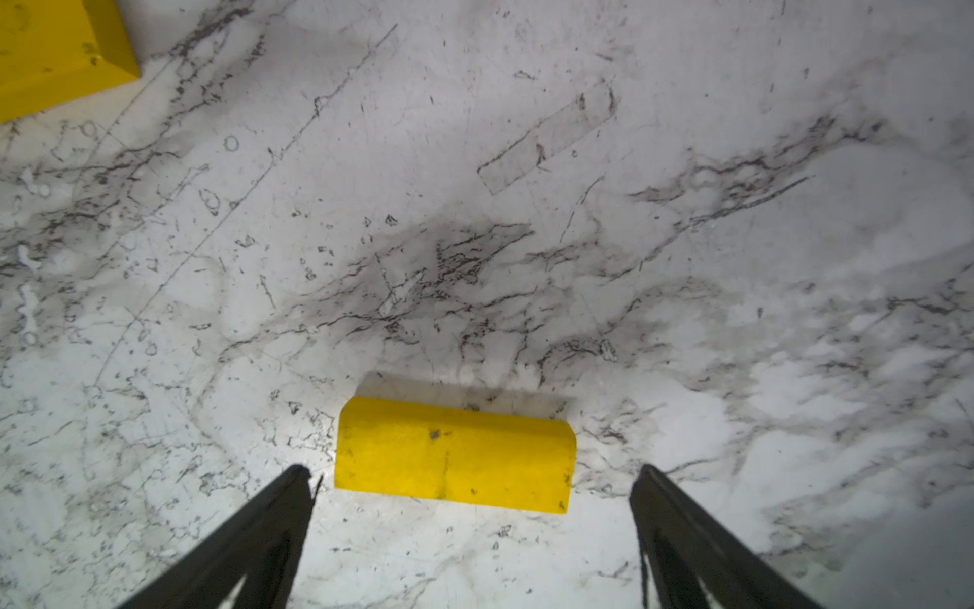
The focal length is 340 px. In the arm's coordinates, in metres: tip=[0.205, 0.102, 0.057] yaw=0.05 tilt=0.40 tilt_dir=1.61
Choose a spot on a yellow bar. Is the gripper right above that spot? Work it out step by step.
Yellow bar: at (421, 451)
Where the gripper would land: (477, 433)
Gap right in the picture ≈ -0.021 m
Gap up in the picture ≈ -0.007 m
Picture right, in the arm's axes = (cos(yaw), sin(yaw)) = (cos(0.05), sin(0.05)) = (0.999, 0.050)
Picture up, in the arm's axes = (-sin(yaw), cos(yaw)) = (-0.050, 0.999)
Move = gap right · picture right + gap up · picture up = -0.021 · (0.999, 0.050) + (-0.007) · (-0.050, 0.999) = (-0.021, -0.008) m
Goal = tip + move = (0.205, 0.102) + (-0.021, -0.008) = (0.184, 0.094) m
Distance to move = √((-0.021)² + (-0.008)²) = 0.022 m
Lined up (within 0.02 m)? 0.022 ≥ 0.02, so no
